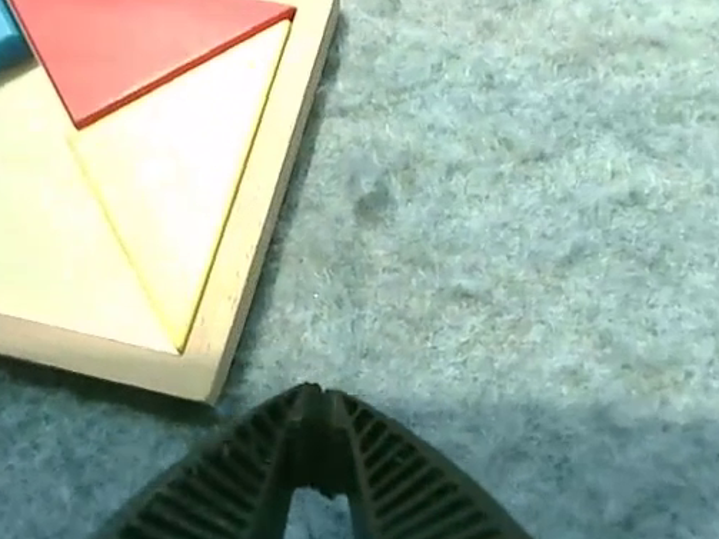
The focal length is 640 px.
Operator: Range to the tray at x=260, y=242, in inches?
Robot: about 6.3 inches
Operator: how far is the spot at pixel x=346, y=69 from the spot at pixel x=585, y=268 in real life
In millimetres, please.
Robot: about 86 millimetres
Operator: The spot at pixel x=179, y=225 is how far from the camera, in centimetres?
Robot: about 16.2 centimetres
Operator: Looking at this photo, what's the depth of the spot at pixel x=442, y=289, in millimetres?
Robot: about 161 millimetres
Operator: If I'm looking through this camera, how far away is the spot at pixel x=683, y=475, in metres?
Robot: about 0.143 metres
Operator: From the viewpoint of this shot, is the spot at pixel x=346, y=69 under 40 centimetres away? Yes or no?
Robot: yes
